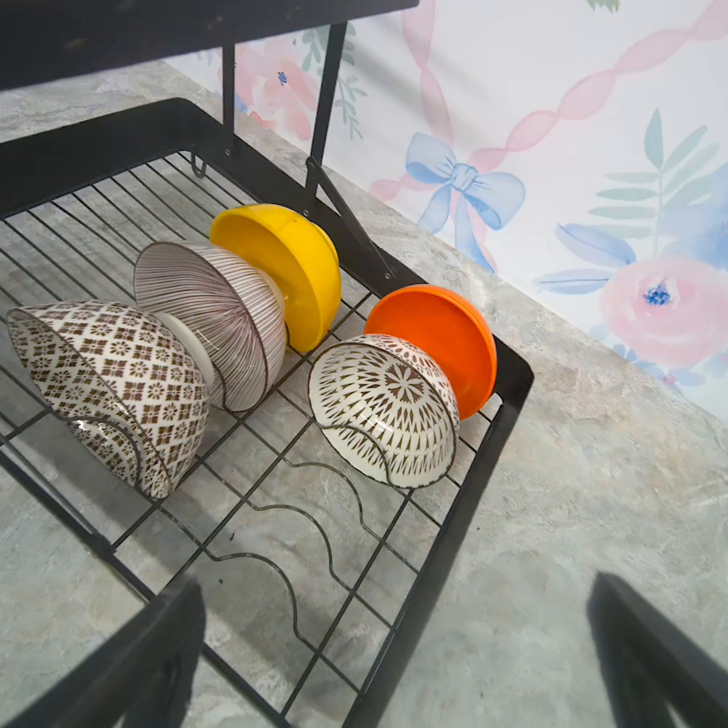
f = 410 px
Direction to move the gripper sideways, toward the striped bowl seen at column 201, row 284: left.
In the image, the sideways direction away from the yellow bowl seen at column 266, row 233 for the gripper is right.
If the orange bowl seen at column 423, row 314 were picked up and set down at the striped bowl seen at column 201, row 284, it would have traveled across the image to the left.
